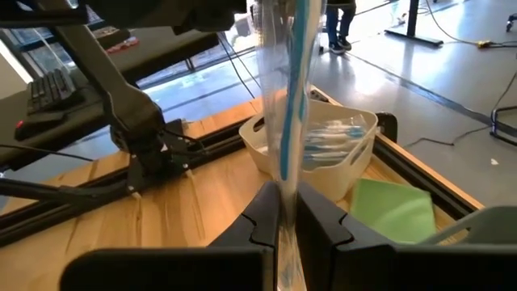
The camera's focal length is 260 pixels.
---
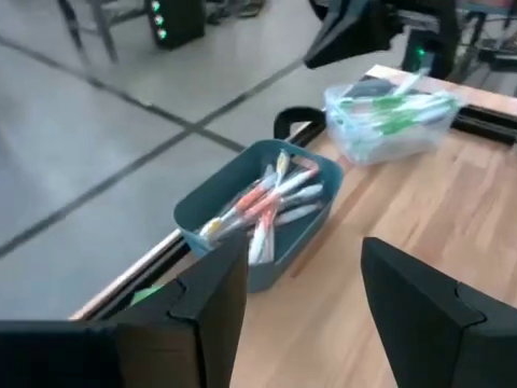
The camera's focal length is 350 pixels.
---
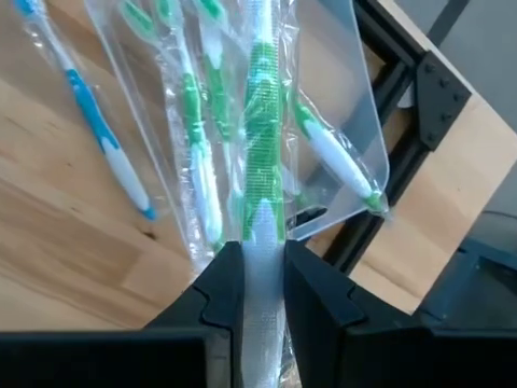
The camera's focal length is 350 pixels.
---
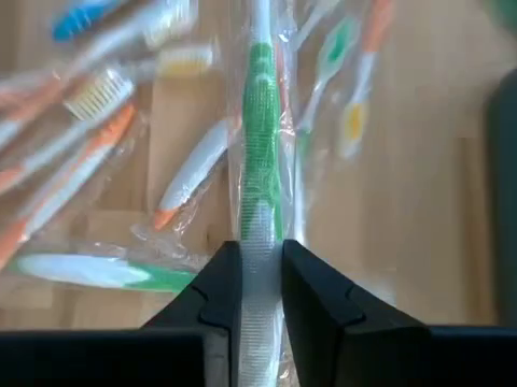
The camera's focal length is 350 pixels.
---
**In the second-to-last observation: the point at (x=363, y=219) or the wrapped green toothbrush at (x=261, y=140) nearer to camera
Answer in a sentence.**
Between the point at (x=363, y=219) and the wrapped green toothbrush at (x=261, y=140), the one that comes first in depth is the wrapped green toothbrush at (x=261, y=140).

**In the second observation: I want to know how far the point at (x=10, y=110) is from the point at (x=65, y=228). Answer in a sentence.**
The point at (x=65, y=228) lies at a distance from the point at (x=10, y=110) of about 147.3 cm.

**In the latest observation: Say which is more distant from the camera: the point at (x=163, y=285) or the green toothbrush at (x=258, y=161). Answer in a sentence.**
Comparing the green toothbrush at (x=258, y=161) and the point at (x=163, y=285), the more distant object is the point at (x=163, y=285).

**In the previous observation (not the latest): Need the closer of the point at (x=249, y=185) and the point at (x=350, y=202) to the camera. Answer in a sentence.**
Comparing the point at (x=249, y=185) and the point at (x=350, y=202), the smaller distance from the camera belongs to the point at (x=249, y=185).

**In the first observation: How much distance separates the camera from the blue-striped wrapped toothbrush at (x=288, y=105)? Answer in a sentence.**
The camera sees the blue-striped wrapped toothbrush at (x=288, y=105) at a depth of 8.4 cm.

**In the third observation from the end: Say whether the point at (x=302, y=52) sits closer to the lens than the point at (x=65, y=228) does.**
no

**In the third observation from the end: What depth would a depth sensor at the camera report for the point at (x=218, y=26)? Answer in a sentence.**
In camera coordinates, the point at (x=218, y=26) has a depth of 369.4 cm.

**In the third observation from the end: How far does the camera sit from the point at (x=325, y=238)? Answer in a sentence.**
The estimated depth of the point at (x=325, y=238) from the camera is 47.2 cm.

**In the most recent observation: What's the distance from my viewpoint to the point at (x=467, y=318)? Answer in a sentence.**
From where the picture was taken, the point at (x=467, y=318) is about 20.4 cm away.

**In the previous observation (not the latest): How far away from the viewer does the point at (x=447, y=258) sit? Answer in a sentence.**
The point at (x=447, y=258) has a depth from the camera of 37.6 cm.

